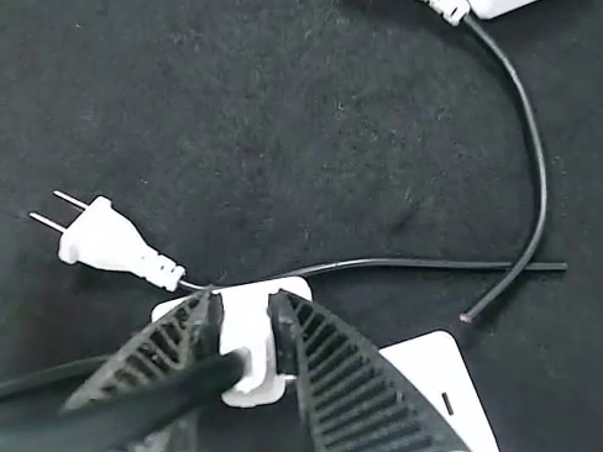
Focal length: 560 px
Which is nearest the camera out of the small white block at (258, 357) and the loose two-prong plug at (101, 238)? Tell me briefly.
The closer one is the small white block.

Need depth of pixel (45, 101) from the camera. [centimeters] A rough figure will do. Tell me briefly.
Roughly 22 centimeters from the viewpoint.

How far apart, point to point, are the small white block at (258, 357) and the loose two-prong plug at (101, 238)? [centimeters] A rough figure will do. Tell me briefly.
~9 centimeters

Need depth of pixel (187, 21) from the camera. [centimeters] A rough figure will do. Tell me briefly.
Roughly 22 centimeters.

